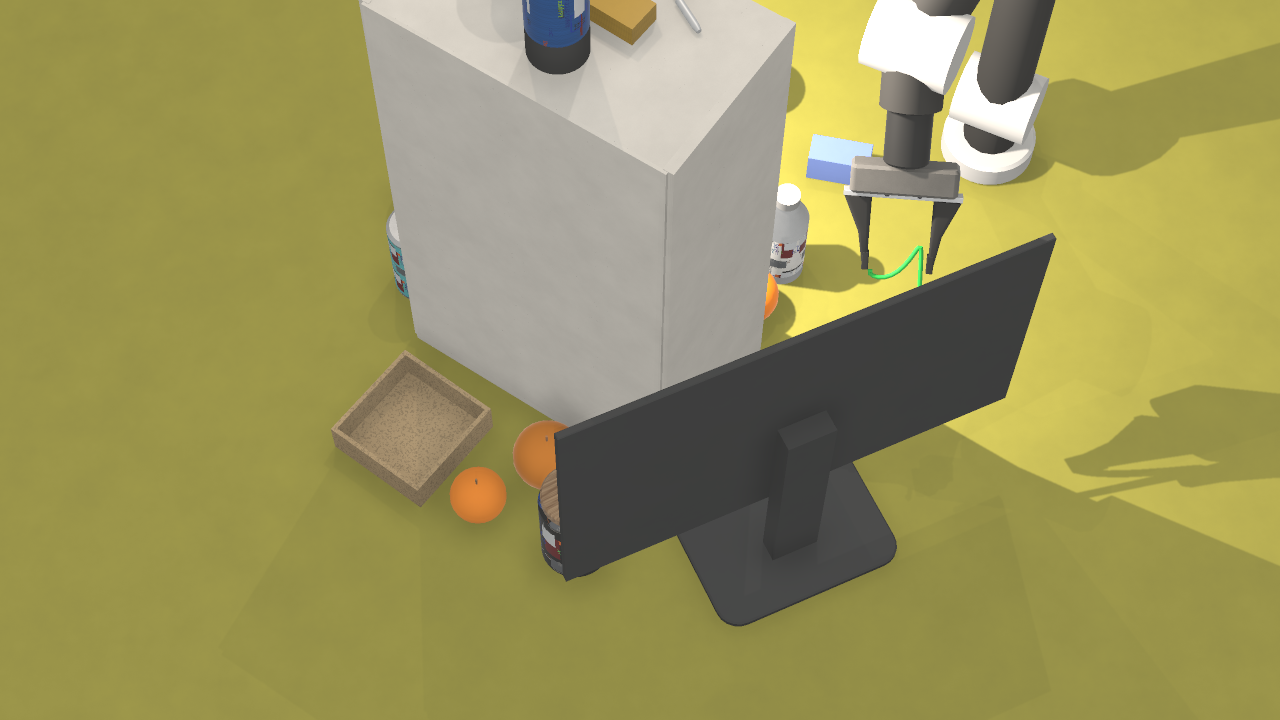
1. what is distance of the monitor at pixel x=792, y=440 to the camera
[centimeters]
217 centimetres.
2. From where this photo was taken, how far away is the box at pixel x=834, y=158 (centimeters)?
263 centimetres.
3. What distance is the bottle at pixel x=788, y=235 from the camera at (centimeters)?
250 centimetres.
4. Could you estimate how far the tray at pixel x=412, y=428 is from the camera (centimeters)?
249 centimetres.
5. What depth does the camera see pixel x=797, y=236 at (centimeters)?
250 centimetres.
